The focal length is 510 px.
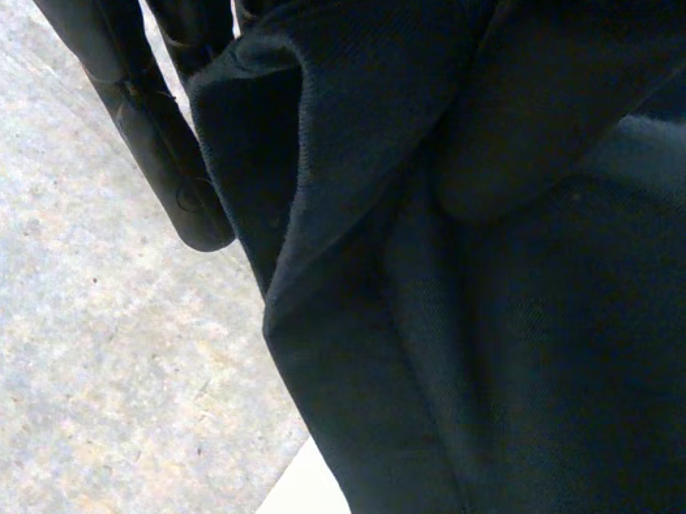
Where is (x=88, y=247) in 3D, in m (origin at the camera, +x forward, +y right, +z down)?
(0.576, -0.289, -0.011)

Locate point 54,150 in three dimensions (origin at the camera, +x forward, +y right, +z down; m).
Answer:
(0.573, -0.328, -0.121)

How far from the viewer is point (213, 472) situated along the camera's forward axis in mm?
601

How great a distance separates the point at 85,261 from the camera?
0.574 metres

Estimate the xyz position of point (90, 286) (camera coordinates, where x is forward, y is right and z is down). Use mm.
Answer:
(573, -284, 33)

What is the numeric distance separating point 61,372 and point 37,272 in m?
0.113

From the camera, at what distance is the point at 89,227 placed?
22.78 inches

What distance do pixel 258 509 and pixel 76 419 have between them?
0.233 metres

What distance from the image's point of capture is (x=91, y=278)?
574mm

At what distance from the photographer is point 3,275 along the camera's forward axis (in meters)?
0.541

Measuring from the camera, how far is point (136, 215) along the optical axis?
600 mm

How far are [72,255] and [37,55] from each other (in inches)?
9.27

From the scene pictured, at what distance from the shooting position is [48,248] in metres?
0.561

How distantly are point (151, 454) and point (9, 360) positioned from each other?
18.2cm

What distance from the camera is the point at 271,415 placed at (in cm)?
63.5

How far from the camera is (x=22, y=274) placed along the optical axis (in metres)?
0.548

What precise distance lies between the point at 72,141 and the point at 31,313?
19.9 centimetres

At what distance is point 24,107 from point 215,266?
0.279 meters
